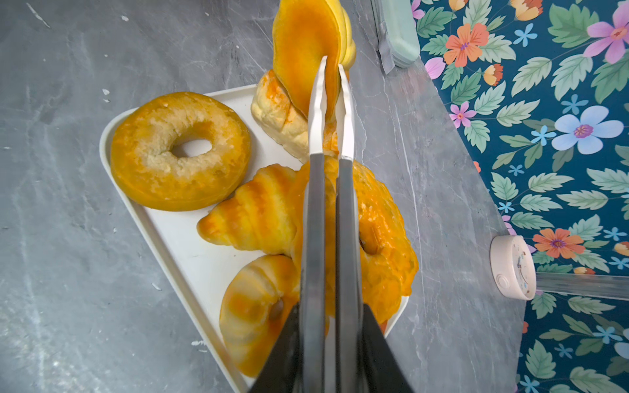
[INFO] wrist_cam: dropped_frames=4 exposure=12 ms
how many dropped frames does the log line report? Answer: 4 frames
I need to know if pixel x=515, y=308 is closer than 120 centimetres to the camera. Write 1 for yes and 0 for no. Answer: 1
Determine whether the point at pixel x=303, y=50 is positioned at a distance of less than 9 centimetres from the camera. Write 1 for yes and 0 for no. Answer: 0
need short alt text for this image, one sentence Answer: Robot gripper reaching over a tray of assorted breads on a grey marbled surface.
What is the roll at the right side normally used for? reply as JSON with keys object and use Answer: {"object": "roll of tape", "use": "sticking or sealing things together"}
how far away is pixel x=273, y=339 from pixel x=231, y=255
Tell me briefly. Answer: That's roughly 7.5 centimetres.
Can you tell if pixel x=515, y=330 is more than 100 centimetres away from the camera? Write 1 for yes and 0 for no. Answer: 0
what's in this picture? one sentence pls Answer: A gripper with two long grey fingers is over a white tray of bread-like items on a grey marbled surface, with a dark floral-patterned material and a roll of tape off to the right.
